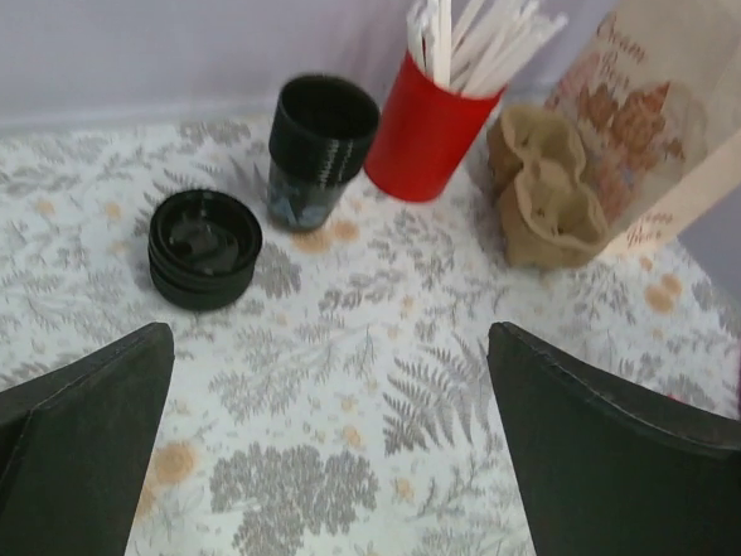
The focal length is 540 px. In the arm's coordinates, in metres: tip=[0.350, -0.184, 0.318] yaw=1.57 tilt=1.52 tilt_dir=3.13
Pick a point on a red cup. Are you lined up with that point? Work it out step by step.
Red cup: pixel (432, 120)
Going straight down, the gripper lands at: (221, 532)
Offset right in the image ≈ 0.147 m
Offset up in the image ≈ 0.357 m
Image right, in the arm's axes = (cos(yaw), sin(yaw)) = (cos(1.57), sin(1.57)) = (0.001, 1.000)
Image up, in the arm's axes = (-sin(yaw), cos(yaw)) = (-1.000, 0.001)
Move = offset right × image right + offset up × image up = 0.147 × (0.001, 1.000) + 0.357 × (-1.000, 0.001) = (-0.357, 0.147) m
New position = tip + move = (0.350, -0.184) + (-0.357, 0.147) = (-0.007, -0.037) m
Distance to move = √((-0.357)² + 0.147²) = 0.386 m
Lined up (within 0.02 m)? 0.386 ≥ 0.02, so no
